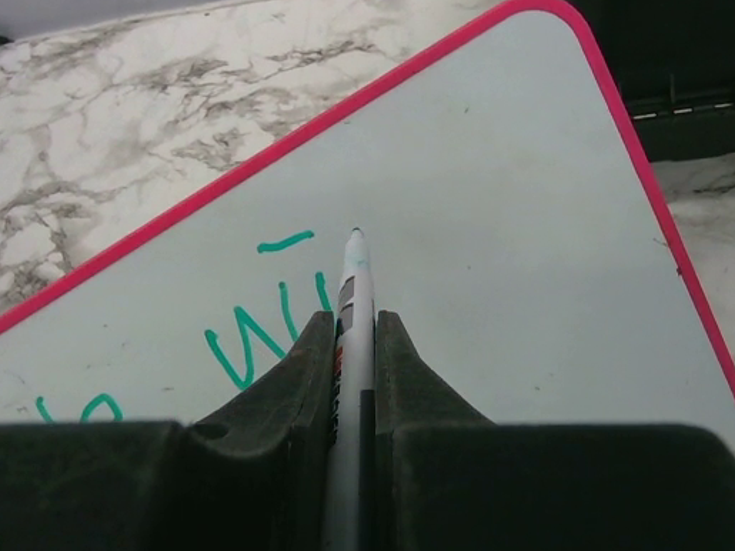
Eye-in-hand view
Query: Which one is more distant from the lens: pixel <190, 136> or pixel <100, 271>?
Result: pixel <190, 136>
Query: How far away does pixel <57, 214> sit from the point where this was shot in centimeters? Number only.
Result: 51.5
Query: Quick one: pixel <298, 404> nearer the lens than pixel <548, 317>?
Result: yes
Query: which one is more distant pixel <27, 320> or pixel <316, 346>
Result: pixel <27, 320>
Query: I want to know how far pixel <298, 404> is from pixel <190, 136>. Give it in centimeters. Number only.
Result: 46.2
